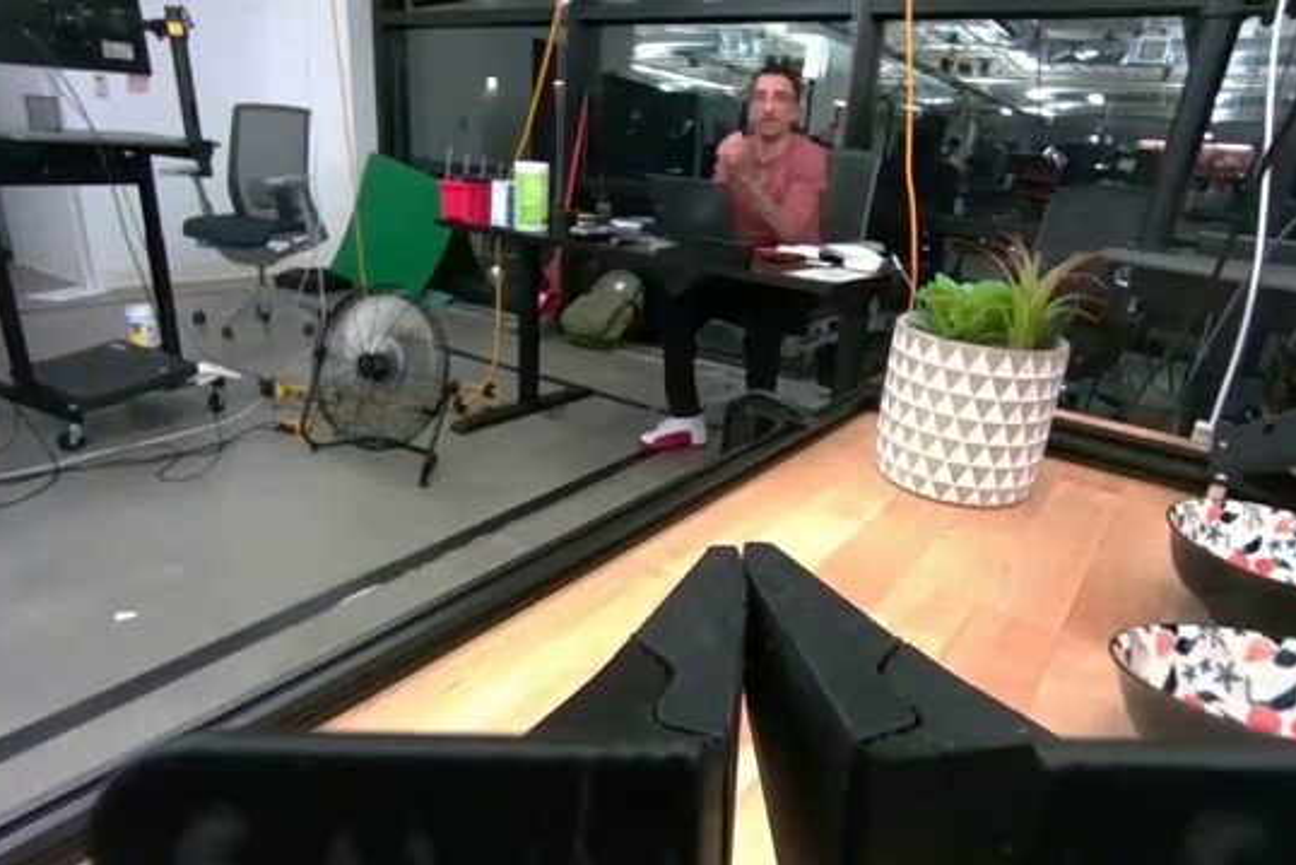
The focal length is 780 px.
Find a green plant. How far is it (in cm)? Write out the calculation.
Location: (1010, 312)
Endpoints: (934, 280), (1081, 305)
Size in the image = √((1081 − 934)² + (305 − 280)²) = 149 px
Real size ≈ 11.1 cm
Distance from the camera = focal length × real size ÷ size in the image = 780 × 11.1 ÷ 149 = 58.1 cm
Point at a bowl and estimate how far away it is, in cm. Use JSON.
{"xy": [1261, 589], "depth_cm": 41.5}
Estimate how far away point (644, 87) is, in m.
3.52
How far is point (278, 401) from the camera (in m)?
3.01
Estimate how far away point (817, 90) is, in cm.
328.4
